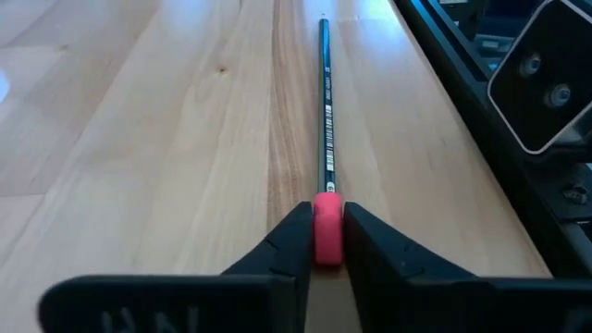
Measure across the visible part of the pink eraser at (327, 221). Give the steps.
True size: about 2.5 cm
Edges: (327, 192), (328, 265)
Size in the image = sqrt((328 - 327)^2 + (265 - 192)^2) = 73 px
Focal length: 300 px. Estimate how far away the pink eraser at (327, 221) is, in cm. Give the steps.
Depth = focal length * true size / size in the image = 300 * 2.5 / 73 = 10.3 cm
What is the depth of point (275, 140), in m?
0.143
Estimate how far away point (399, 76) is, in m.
0.172
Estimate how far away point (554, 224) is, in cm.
10.6
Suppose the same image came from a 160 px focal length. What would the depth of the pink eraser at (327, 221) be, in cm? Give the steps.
Depth = focal length * true size / size in the image = 160 * 2.5 / 73 = 5.5 cm
